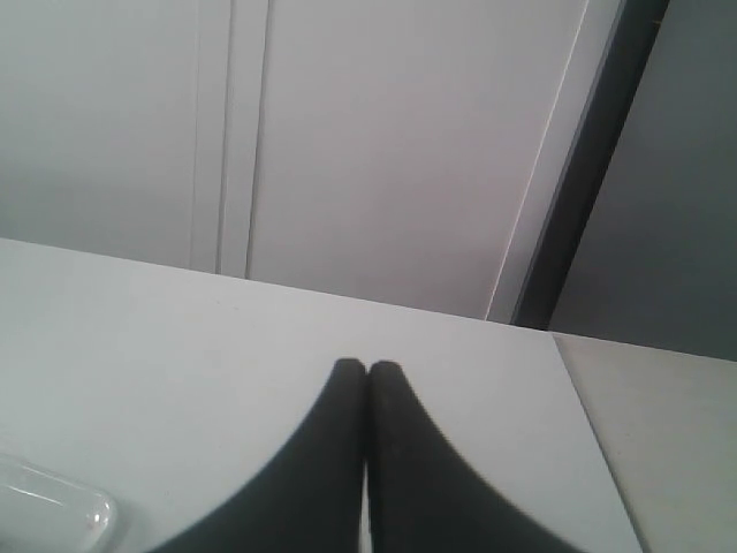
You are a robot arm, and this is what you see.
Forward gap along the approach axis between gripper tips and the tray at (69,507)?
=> approximately 24.1 cm
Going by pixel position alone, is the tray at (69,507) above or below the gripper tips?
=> below
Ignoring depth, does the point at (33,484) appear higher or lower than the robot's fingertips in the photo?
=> lower
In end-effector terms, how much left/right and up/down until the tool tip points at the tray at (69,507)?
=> 22.2 cm to the left, 26.2 cm down
